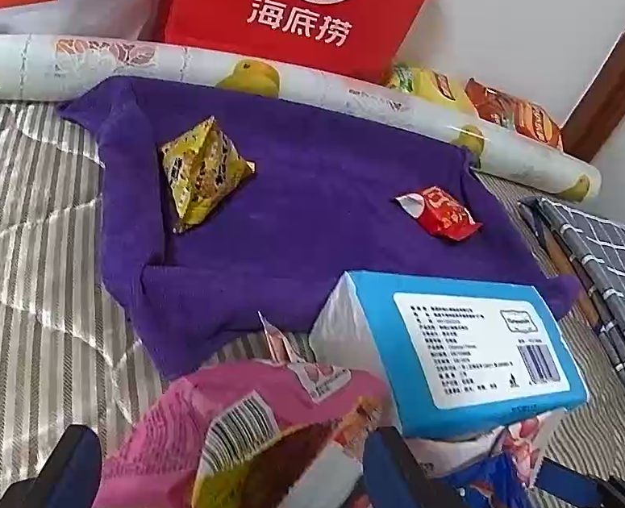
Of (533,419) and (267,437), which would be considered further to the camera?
(533,419)

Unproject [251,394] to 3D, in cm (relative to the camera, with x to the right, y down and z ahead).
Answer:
(-2.0, 4.8, 16.3)

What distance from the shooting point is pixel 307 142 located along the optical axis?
16.57 inches

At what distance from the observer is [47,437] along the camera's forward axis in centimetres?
18.0

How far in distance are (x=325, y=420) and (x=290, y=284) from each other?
98mm

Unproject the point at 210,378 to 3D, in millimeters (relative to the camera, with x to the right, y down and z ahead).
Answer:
(-37, 46, 176)

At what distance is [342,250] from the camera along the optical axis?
13.59 inches

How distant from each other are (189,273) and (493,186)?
44.0 cm

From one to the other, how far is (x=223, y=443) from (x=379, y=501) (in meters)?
0.059

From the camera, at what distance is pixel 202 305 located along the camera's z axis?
227 millimetres

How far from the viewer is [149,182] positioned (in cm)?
27.5

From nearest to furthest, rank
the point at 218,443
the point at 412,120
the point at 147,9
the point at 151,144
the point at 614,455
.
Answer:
the point at 218,443, the point at 151,144, the point at 614,455, the point at 147,9, the point at 412,120

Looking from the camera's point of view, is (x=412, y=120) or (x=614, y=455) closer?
(x=614, y=455)

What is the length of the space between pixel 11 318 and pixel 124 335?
0.060 metres

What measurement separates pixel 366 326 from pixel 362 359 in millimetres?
16

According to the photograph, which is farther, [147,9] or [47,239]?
[147,9]

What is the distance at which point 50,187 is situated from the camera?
0.930ft

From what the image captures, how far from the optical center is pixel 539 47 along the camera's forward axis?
0.648 metres

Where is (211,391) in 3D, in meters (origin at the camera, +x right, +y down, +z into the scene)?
(-0.035, 0.049, 0.168)

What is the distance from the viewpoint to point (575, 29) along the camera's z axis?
63.6 cm

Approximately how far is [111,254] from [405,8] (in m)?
0.372

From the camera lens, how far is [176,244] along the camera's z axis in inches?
11.21

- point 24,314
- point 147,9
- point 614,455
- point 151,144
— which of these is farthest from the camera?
point 147,9
